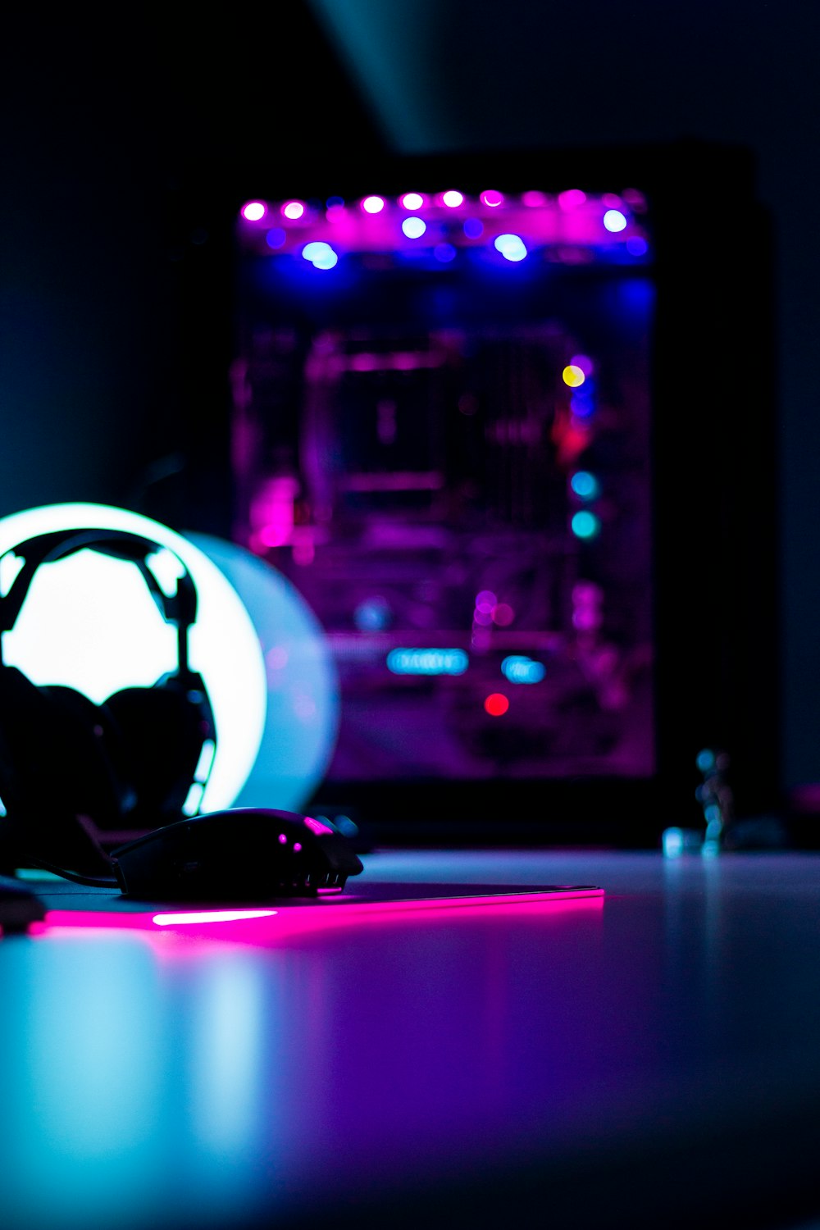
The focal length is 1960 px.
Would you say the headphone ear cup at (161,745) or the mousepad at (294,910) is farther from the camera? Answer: headphone ear cup
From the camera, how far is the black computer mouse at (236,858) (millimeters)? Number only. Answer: 890
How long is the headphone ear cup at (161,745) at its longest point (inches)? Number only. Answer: 3.2
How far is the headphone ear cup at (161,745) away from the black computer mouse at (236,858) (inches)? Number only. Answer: 10.2
